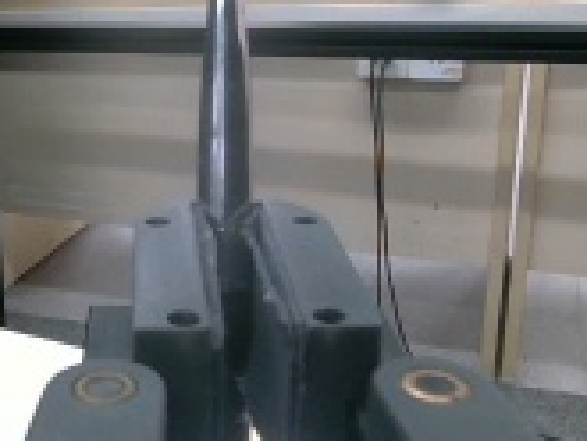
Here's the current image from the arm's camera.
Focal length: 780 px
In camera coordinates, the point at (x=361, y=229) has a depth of 1.52 m.
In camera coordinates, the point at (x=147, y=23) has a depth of 1.11 m.
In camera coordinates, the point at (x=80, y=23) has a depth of 1.14 m.
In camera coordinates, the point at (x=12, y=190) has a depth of 1.74 m.
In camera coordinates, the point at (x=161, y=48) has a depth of 1.06 m.
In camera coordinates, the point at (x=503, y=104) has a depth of 1.35 m.
